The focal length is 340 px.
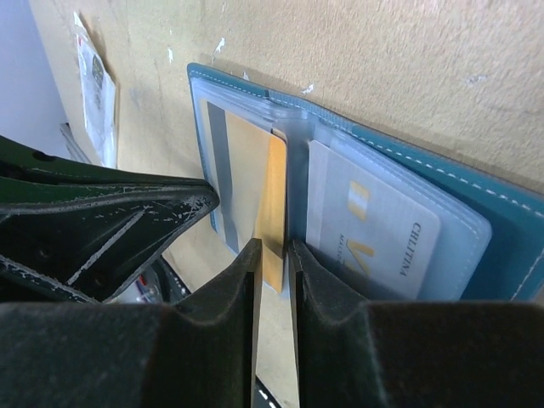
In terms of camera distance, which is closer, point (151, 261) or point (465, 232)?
point (465, 232)

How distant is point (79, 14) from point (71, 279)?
9.90 inches

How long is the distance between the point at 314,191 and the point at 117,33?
0.206 meters

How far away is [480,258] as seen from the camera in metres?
0.085

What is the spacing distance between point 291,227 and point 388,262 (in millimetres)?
45

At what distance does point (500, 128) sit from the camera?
7.5 centimetres

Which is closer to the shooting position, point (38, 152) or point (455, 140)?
point (455, 140)

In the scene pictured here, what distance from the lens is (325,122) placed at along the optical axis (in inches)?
4.41

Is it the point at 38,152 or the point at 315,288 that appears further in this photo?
the point at 38,152

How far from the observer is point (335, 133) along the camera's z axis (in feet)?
0.357

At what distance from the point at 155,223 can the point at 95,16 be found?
0.647ft

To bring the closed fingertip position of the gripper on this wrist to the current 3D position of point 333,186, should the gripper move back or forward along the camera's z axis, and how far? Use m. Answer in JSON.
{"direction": "back", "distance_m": 0.037}

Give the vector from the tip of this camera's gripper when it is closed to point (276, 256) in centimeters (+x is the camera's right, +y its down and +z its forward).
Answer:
(0.1, 0.5, 0.0)

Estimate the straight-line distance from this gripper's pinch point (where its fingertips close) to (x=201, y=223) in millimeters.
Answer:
106

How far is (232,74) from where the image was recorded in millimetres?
147

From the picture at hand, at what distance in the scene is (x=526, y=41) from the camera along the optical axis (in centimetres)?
6.6

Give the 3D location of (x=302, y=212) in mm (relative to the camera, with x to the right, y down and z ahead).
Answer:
(10, 1, 132)

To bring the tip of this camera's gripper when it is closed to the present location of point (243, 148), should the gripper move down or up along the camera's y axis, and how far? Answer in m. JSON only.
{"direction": "up", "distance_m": 0.041}

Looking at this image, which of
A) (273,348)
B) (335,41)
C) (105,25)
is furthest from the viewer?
(105,25)

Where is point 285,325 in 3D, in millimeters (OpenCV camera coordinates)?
(4, 69, 197)

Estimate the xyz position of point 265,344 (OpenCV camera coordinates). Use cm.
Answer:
(-0.8, 9.4, 23.1)

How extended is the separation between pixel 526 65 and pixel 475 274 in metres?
0.051

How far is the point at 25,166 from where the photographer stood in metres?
0.143

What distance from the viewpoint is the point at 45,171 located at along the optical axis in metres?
0.146

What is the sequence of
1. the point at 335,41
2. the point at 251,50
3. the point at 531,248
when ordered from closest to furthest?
the point at 531,248 → the point at 335,41 → the point at 251,50

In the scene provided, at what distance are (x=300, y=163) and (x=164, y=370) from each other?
0.313 ft

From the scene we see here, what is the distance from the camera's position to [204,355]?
4.9cm
